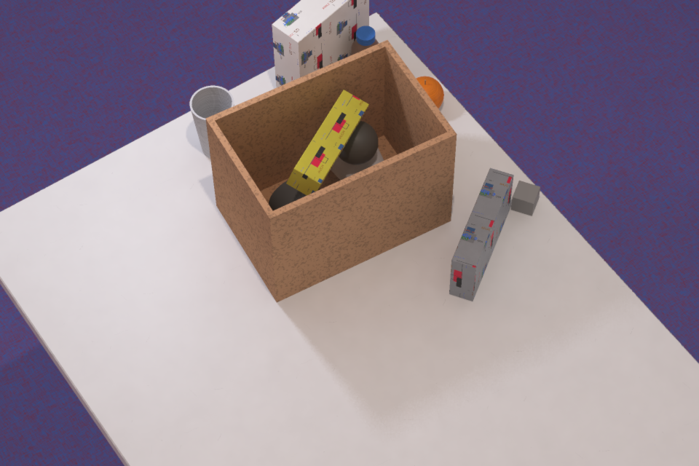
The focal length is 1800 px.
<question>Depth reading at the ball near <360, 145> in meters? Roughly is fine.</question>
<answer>2.6</answer>
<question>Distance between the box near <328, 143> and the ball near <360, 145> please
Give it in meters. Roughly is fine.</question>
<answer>0.1</answer>
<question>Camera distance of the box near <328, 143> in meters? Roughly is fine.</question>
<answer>2.6</answer>
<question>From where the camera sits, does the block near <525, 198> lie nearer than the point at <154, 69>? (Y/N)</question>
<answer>Y.</answer>
